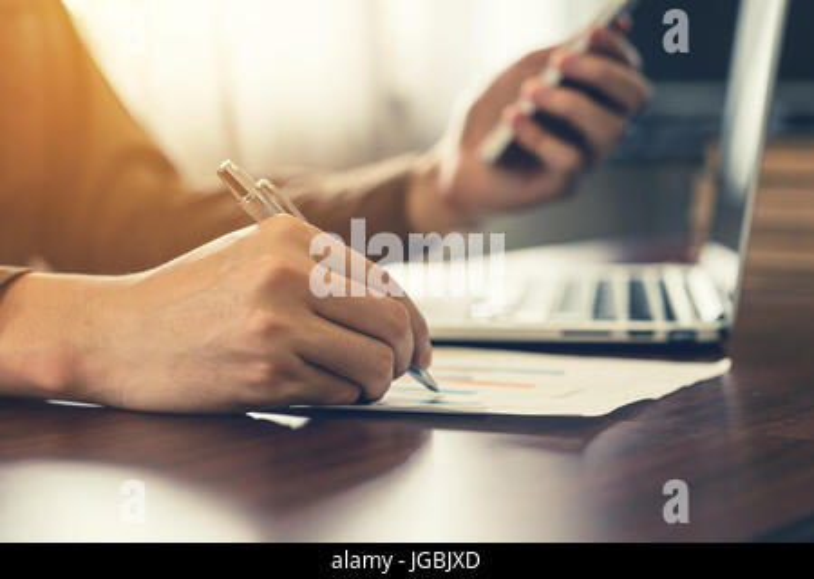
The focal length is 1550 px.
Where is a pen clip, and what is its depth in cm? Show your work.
Pixel: (279, 199)
Opposite edges: (257, 181), (306, 221)
Span in the image = √((306 − 257)² + (221 − 181)²) = 63 px
True span ≈ 2.9 cm
Distance = focal length × true span ÷ span in the image = 1550 × 2.9 ÷ 63 = 71.3 cm
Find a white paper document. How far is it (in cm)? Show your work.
Pixel: (539, 384)
Opposite edges: (355, 406), (728, 370)
Span in the image = √((728 − 355)² + (406 − 370)²) = 375 px
True span ≈ 17.8 cm
Distance = focal length × true span ÷ span in the image = 1550 × 17.8 ÷ 375 = 73.6 cm
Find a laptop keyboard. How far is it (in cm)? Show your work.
Pixel: (610, 299)
Opposite edges: (492, 317), (709, 295)
Span in the image = √((709 − 492)² + (317 − 295)²) = 218 px
True span ≈ 13.7 cm
Distance = focal length × true span ÷ span in the image = 1550 × 13.7 ÷ 218 = 97.4 cm
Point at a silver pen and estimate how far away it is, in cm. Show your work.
Pixel: (281, 205)
Opposite edges: (225, 161), (438, 391)
Span in the image = √((438 − 225)² + (391 − 161)²) = 313 px
True span ≈ 14.5 cm
Distance = focal length × true span ÷ span in the image = 1550 × 14.5 ÷ 313 = 71.8 cm
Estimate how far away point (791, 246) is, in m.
1.427
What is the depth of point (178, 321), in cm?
68.5
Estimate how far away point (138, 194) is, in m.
1.281
